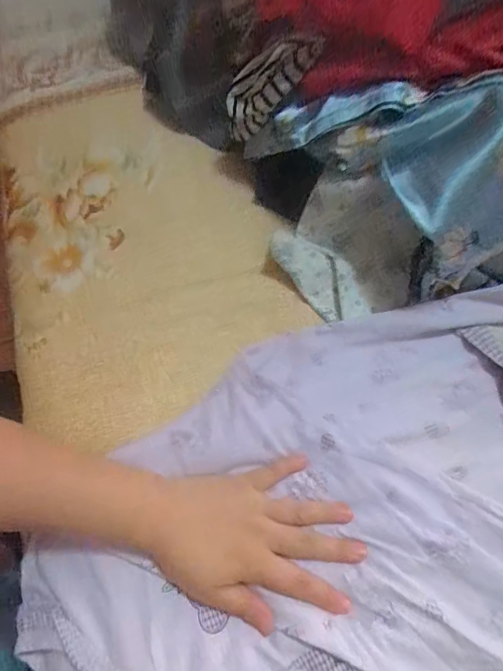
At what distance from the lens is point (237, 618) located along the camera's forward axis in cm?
32.4

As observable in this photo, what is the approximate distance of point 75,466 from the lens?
0.329 m

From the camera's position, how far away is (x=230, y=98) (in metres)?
0.447

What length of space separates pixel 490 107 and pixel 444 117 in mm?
32

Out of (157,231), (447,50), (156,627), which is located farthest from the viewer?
(157,231)

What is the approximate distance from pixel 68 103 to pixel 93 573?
54.8cm

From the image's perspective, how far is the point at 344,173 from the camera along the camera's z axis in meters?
0.412

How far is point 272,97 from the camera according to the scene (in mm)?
427

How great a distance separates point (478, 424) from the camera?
381 mm

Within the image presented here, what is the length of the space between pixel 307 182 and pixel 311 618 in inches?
14.67

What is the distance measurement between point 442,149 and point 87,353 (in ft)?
1.129

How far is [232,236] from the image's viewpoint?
1.524 ft

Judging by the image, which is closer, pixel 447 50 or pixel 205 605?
pixel 205 605

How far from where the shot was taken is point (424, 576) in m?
0.324

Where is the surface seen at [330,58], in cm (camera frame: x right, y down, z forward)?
(6.7, -23.8, 39.0)

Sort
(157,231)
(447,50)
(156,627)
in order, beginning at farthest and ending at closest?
(157,231) > (447,50) > (156,627)

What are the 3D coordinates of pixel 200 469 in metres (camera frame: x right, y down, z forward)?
(-0.042, 0.110, 0.361)

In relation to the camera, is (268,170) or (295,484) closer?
(295,484)

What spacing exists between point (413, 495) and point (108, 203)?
41.1 cm

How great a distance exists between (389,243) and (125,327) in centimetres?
26.9

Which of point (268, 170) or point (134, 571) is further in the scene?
point (268, 170)

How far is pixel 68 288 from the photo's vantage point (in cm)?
44.6

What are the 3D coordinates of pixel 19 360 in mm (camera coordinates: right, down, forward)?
(-219, 24, 416)
